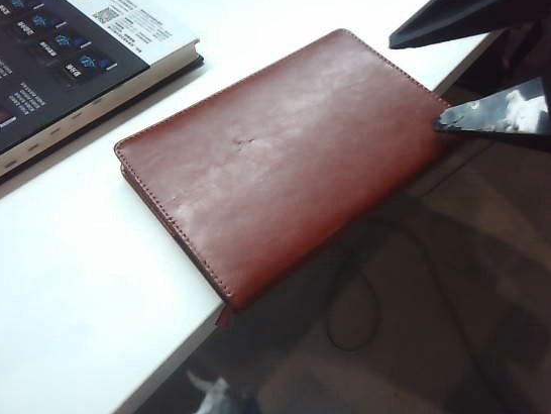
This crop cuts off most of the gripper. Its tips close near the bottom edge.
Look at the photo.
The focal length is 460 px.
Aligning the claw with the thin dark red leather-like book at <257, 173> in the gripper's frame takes 0.007m to the left and 0.039m down.
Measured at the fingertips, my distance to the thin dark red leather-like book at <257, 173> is 0.221m.
